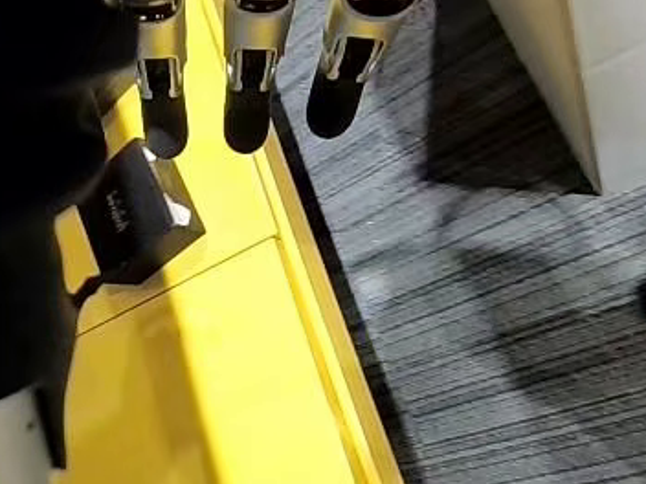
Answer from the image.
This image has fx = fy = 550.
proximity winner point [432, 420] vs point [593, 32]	point [593, 32]
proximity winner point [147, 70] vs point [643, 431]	point [147, 70]
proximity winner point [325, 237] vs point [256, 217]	point [256, 217]
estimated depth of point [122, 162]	48.5 cm
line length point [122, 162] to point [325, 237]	27.4 cm
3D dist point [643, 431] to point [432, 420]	17.5 cm
